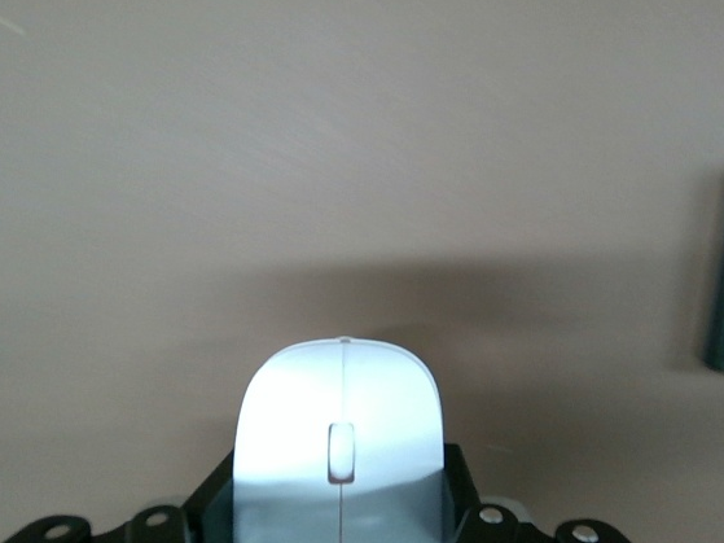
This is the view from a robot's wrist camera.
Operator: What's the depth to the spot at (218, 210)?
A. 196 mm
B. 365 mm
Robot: A
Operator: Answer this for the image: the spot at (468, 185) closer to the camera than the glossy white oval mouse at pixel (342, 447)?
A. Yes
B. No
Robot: B
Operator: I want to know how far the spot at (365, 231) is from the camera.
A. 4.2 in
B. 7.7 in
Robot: B
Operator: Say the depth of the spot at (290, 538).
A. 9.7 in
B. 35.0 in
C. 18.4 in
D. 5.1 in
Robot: D
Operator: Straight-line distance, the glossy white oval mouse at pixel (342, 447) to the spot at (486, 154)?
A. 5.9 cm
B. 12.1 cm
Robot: B
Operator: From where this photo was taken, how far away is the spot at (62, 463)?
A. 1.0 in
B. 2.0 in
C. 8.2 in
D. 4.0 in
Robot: C
